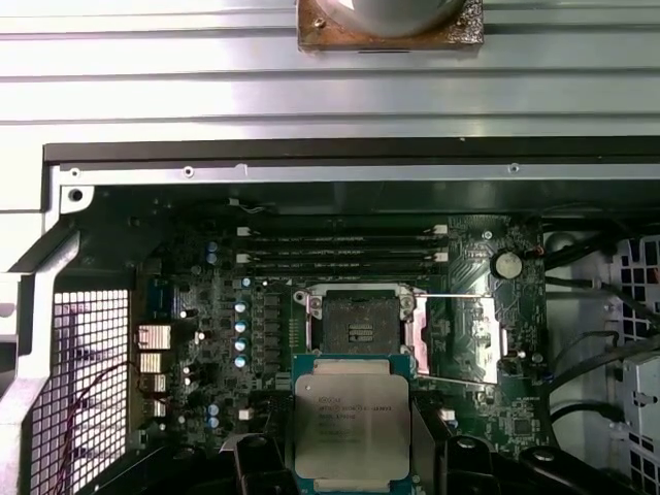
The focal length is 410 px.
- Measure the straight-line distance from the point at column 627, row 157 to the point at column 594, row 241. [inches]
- The distance is about 7.0 inches.
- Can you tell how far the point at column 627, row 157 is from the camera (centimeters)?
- Depth: 17.0 centimeters.
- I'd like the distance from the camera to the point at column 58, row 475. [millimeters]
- The camera is 209 millimeters from the point at column 58, row 475.
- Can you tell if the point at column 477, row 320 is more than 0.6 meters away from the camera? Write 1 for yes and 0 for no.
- 0
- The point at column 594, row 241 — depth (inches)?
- 12.7 inches.
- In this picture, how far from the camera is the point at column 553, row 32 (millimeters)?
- Close to 341 millimeters.
